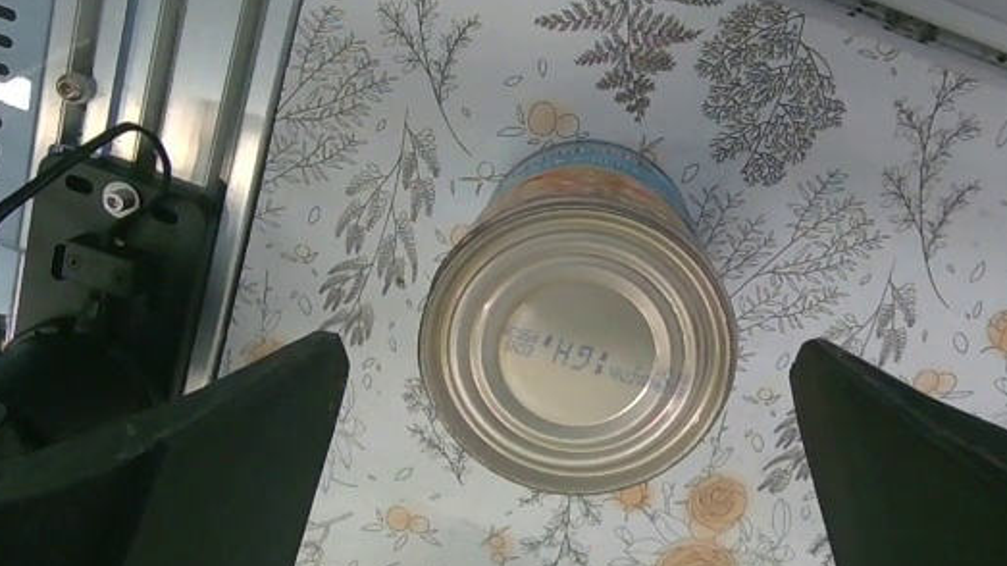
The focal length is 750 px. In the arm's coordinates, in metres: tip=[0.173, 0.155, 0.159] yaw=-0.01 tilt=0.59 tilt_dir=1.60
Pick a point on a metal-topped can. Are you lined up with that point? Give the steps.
Metal-topped can: at (580, 330)
Where the gripper would land: (567, 286)
Offset right in the picture ≈ 0.003 m
Offset up in the picture ≈ -0.012 m
Picture right, in the arm's axes = (cos(yaw), sin(yaw)) = (cos(-0.01), sin(-0.01)) = (1.000, -0.010)
Picture up, in the arm's axes = (-sin(yaw), cos(yaw)) = (0.010, 1.000)
Move = offset right × picture right + offset up × picture up = 0.003 × (1.000, -0.010) + (-0.012) × (0.010, 1.000) = (0.003, -0.012) m
New position = tip + move = (0.173, 0.155) + (0.003, -0.012) = (0.176, 0.143) m
Distance to move = √(0.003² + (-0.012)²) = 0.012 m
Lined up (within 0.02 m)? 0.012 < 0.02, so yes
